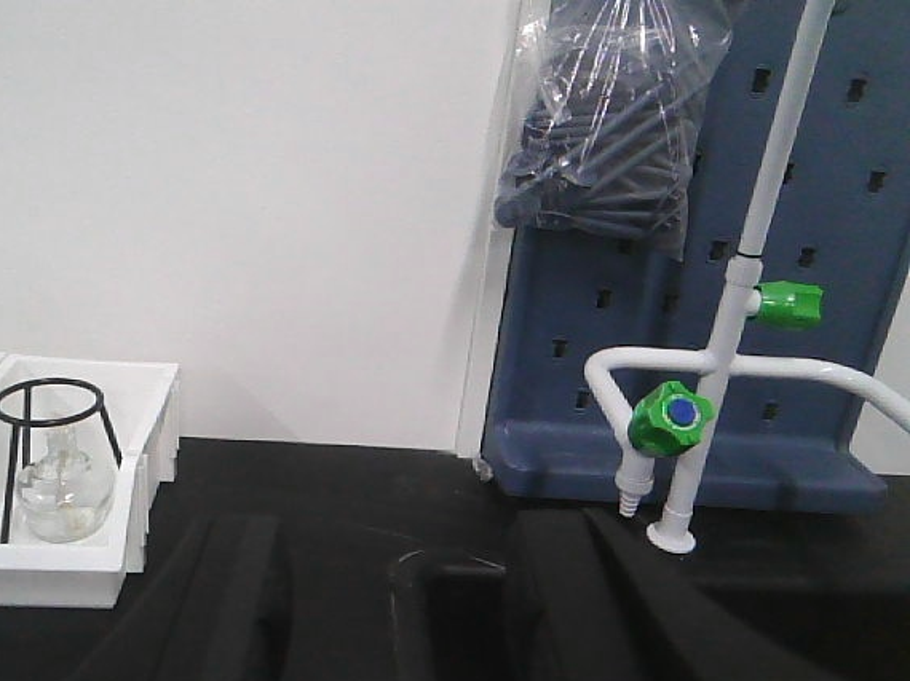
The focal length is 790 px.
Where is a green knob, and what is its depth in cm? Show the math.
Location: (671, 415)
Edges: (647, 455), (688, 391)
Span in pixels = sqrt((688 - 647)^2 + (455 - 391)^2) = 76 px
True span ≈ 4.9 cm
Distance from the camera = focal length * true span / span in pixels = 790 * 4.9 / 76 = 50.9 cm
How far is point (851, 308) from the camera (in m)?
0.803
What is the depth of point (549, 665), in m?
0.088
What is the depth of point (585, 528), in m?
0.109
